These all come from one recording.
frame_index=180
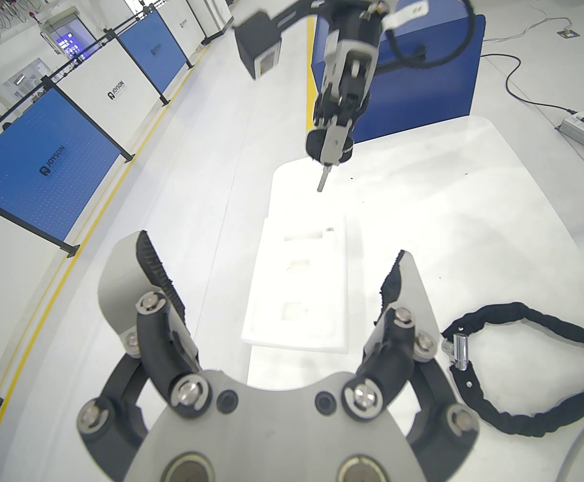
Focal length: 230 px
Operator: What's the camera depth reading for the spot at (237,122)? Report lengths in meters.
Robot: 2.37 meters.
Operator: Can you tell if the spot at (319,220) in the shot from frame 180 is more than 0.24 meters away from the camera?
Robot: Yes.
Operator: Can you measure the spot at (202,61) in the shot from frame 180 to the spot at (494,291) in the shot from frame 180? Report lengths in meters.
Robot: 5.84 meters.
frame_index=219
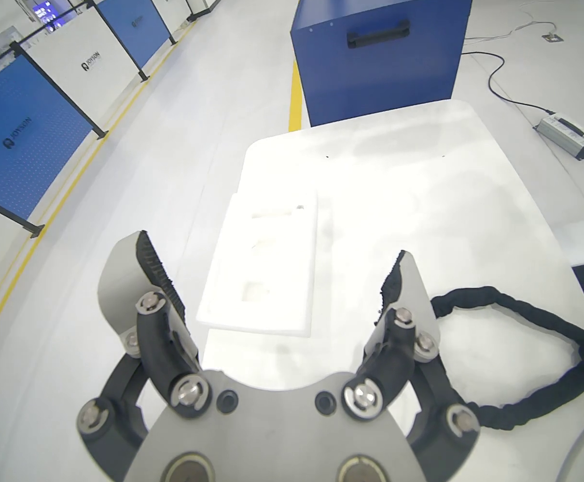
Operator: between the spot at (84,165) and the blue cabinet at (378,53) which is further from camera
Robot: The spot at (84,165).
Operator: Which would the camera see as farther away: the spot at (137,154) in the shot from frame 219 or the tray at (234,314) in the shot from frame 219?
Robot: The spot at (137,154) in the shot from frame 219.
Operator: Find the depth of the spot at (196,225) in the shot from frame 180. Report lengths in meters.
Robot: 1.73 meters.
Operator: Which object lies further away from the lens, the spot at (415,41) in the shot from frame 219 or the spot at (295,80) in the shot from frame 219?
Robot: The spot at (295,80) in the shot from frame 219.
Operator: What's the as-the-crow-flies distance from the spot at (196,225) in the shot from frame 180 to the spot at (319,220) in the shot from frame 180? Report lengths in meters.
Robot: 1.42 meters.
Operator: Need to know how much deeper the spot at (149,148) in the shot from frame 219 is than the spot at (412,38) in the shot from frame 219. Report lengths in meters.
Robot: 1.64 meters.
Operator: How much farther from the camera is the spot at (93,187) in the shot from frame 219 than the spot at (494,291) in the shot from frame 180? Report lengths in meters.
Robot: 1.71 meters.
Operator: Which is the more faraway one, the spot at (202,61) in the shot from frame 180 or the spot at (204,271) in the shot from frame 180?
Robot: The spot at (202,61) in the shot from frame 180.
